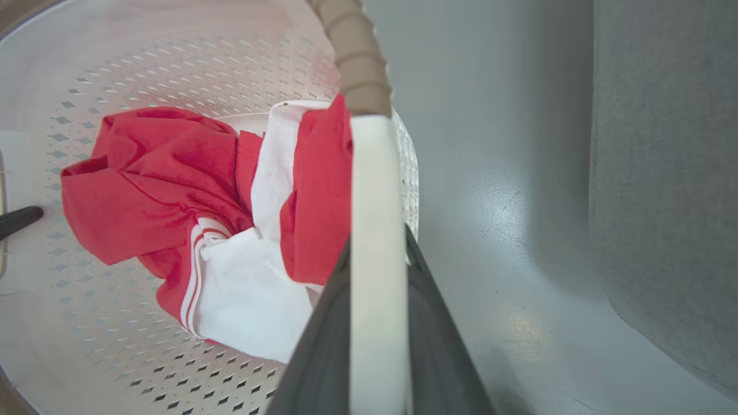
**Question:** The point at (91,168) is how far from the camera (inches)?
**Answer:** Looks like 6.3in.

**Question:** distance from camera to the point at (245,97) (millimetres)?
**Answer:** I'd estimate 195mm.

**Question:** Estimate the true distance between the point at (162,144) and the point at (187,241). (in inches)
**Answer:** About 2.3in.

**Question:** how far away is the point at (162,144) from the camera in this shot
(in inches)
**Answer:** About 6.5in from the camera.

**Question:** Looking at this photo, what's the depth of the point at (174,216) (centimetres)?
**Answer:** About 16.1cm.

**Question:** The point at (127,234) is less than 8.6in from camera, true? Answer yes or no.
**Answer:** yes

